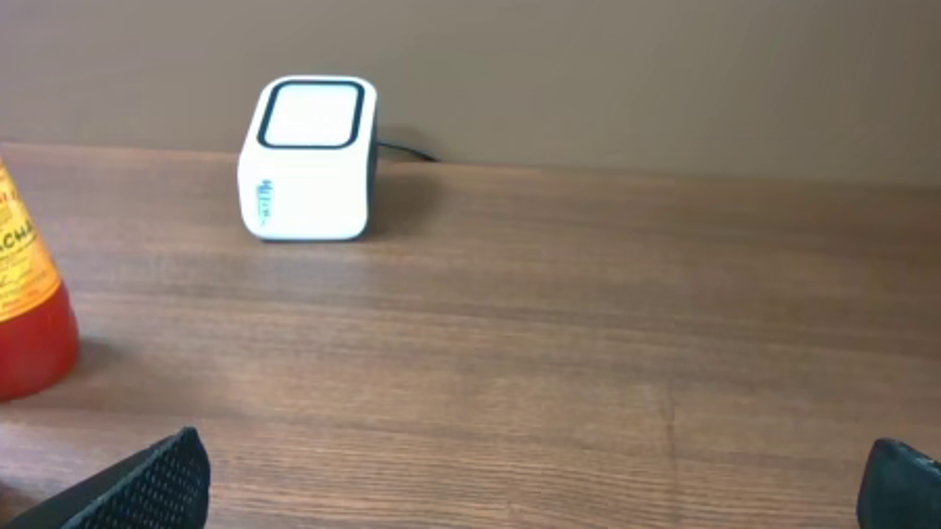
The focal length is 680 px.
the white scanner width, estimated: 4 inches
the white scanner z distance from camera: 19 inches
